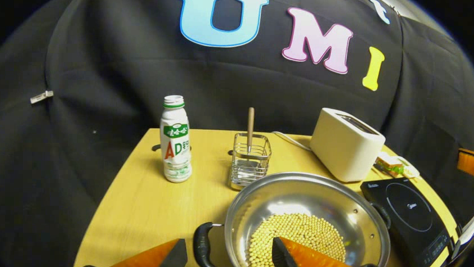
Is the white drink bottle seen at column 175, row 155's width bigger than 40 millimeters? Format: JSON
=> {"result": true}
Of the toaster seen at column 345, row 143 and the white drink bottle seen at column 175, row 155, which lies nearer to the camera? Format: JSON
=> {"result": "white drink bottle"}
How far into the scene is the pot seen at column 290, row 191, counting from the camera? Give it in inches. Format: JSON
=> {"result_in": 12.8}
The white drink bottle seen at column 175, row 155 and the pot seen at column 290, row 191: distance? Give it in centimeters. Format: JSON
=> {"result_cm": 23.0}
